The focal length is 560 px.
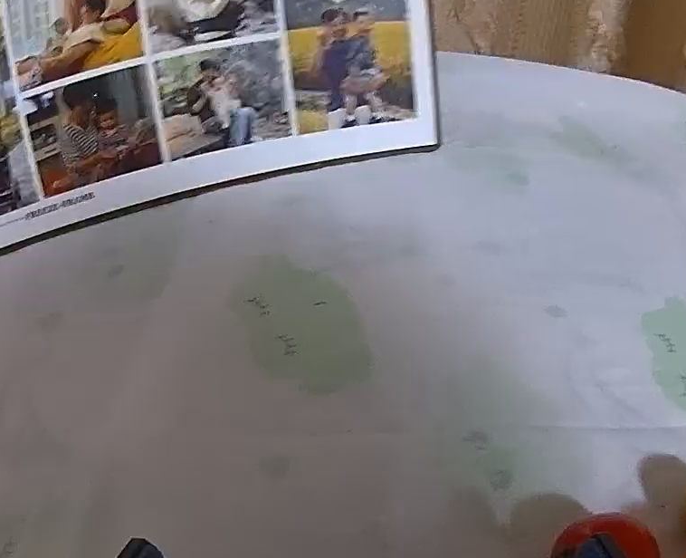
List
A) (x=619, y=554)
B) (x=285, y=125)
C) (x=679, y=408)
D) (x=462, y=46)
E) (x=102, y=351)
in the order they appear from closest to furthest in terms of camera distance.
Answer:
(x=619, y=554) → (x=679, y=408) → (x=102, y=351) → (x=285, y=125) → (x=462, y=46)

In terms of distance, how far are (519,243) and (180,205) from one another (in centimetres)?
16.1

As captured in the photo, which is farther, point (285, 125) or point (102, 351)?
point (285, 125)

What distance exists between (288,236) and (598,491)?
0.528ft

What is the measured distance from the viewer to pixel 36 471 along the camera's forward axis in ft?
0.493

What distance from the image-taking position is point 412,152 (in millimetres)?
305

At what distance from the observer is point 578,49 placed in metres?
0.519

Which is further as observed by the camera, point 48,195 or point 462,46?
point 462,46

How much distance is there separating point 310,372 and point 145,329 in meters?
0.067

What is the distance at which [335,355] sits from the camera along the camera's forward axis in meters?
0.188

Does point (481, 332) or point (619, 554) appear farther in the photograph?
point (481, 332)

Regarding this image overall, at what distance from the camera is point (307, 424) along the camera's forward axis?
0.166m

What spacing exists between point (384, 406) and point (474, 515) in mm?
46

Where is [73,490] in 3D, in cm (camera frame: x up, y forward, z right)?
(-6.0, 14.6, -8.3)

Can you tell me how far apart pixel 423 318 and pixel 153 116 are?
161 mm

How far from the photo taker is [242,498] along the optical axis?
0.477 feet

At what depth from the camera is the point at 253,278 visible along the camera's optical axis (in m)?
0.220

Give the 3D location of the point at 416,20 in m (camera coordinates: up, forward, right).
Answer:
(0.142, 0.279, 0.037)

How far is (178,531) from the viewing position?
0.137 m

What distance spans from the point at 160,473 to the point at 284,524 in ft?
0.136

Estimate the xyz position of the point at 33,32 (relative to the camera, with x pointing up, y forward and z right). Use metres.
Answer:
(0.124, 0.216, -0.144)

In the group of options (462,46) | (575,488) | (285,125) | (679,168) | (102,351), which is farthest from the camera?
(462,46)

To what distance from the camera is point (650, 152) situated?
328mm
